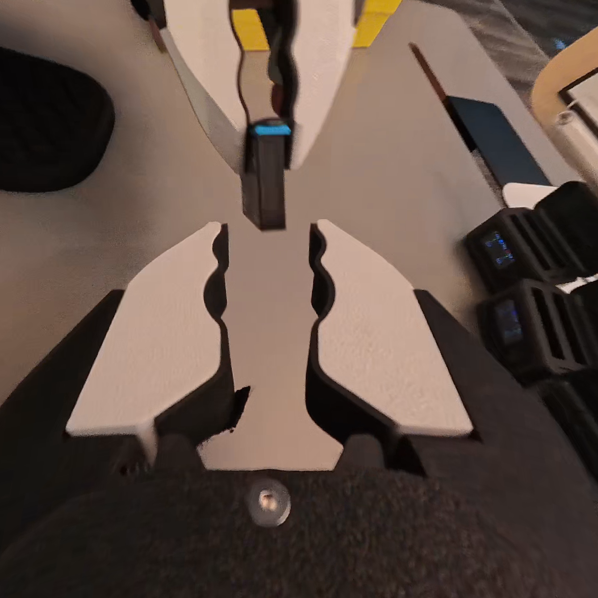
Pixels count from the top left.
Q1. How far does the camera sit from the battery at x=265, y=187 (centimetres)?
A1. 13

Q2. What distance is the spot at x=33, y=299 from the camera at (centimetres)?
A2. 21

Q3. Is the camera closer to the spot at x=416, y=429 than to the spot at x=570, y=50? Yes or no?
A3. yes

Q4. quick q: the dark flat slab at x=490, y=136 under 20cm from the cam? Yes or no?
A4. no

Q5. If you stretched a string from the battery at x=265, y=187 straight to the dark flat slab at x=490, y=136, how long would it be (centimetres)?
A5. 47

